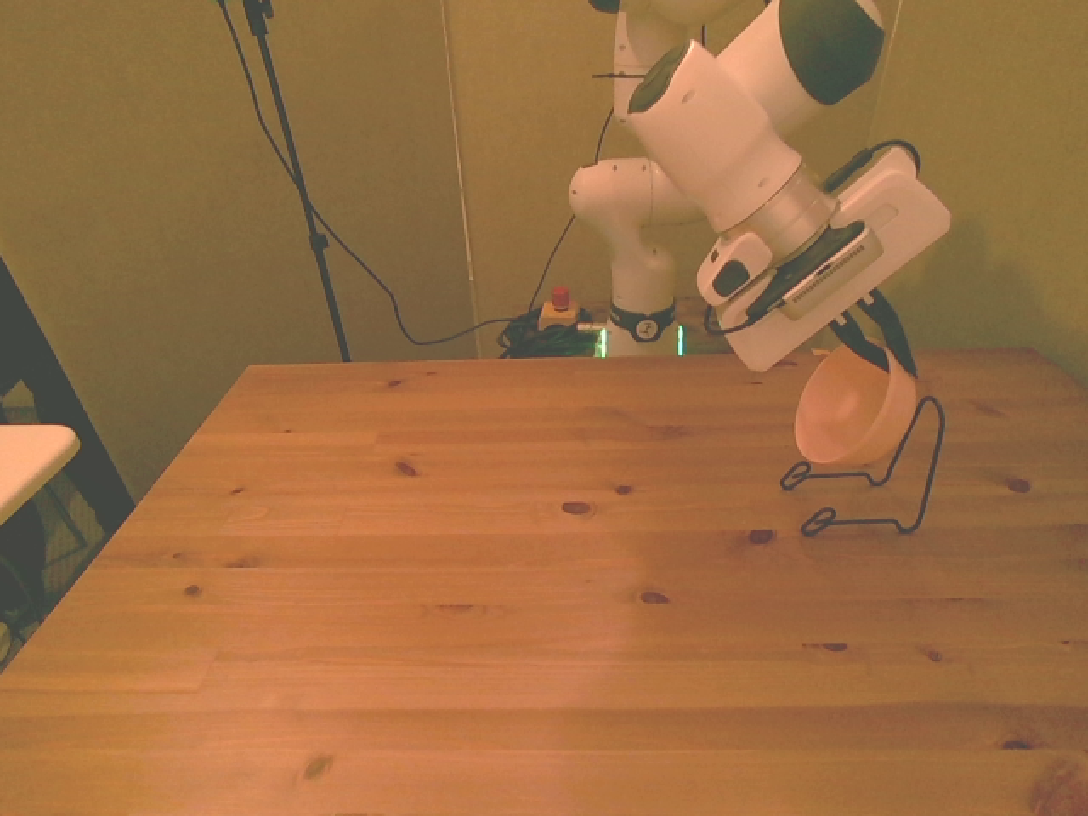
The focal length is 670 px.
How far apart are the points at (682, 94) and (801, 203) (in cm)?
12.4
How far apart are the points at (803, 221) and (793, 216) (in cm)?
1.0
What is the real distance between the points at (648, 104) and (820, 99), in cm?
14.7
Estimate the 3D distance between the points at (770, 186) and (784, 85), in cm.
9.1
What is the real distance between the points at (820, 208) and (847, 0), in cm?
15.0
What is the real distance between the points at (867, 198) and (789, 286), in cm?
8.9
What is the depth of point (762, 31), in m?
0.541
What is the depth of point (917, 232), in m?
0.543
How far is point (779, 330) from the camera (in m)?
0.592
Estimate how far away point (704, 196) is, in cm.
54.3
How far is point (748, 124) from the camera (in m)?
0.509
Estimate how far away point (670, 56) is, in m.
0.520
